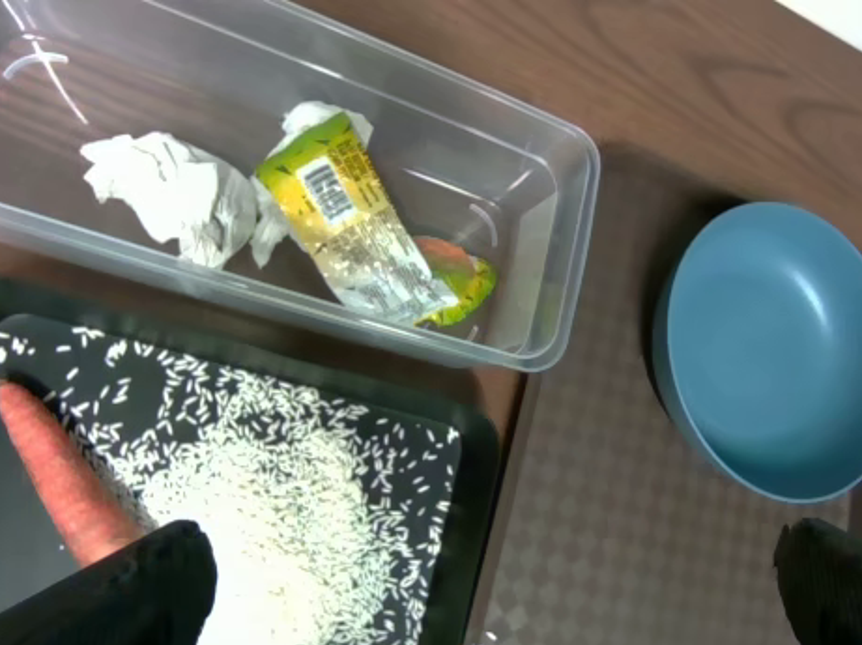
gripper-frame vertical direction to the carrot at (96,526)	down
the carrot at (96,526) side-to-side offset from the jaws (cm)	left 18.5
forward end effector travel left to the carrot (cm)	14.2
